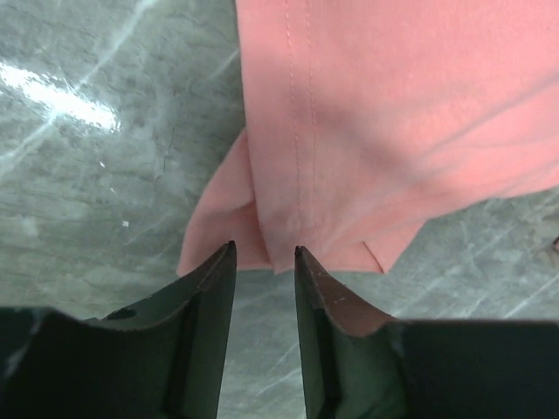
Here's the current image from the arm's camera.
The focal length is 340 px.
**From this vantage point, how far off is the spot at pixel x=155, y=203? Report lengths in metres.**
0.141 metres

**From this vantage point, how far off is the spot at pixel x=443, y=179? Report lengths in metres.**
0.148 metres

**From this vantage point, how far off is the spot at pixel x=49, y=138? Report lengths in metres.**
0.120 metres

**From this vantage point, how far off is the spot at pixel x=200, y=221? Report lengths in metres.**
0.145 metres

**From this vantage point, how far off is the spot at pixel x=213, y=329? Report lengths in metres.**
0.103 metres

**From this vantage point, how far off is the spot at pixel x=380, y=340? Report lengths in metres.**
0.038 metres

